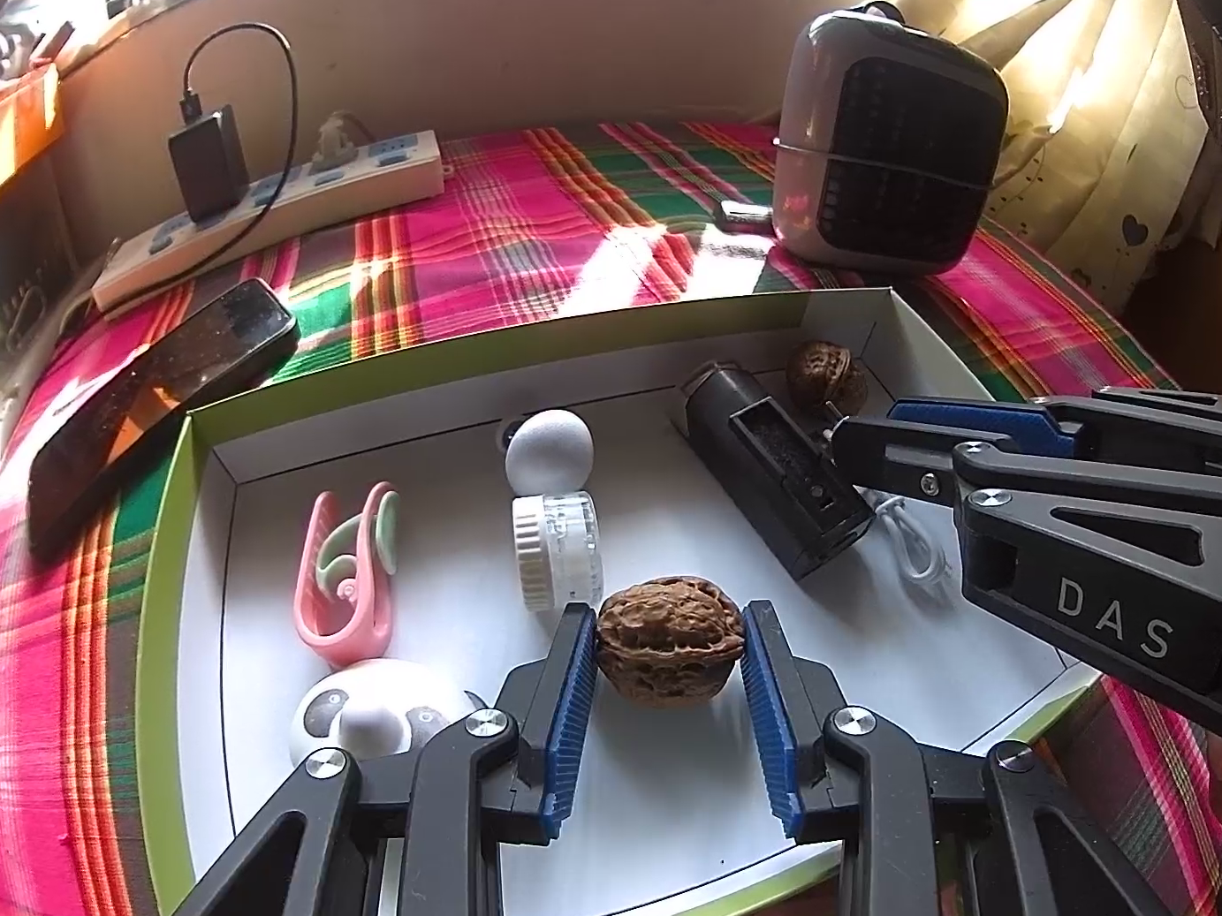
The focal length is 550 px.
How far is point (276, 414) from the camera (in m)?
0.13
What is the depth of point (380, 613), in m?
0.12
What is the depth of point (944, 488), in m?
0.11
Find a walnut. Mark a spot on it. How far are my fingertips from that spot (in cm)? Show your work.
Where the fingertips would meet: at (665, 621), depth ≈ 13.1 cm
Walnut: at (671, 650), depth ≈ 10.5 cm
Ahead = object depth - fingertip depth = 10.5 - 13.1 = -2.6 cm
Right of the fingertips ≈ 0.1 cm
Down from the fingertips ≈ -0.1 cm
Straight-line distance = sqrt(ahead^2 + right^2 + down^2) = sqrt((-2.6)^2 + 0.1^2 + (-0.1)^2) = 2.6 cm
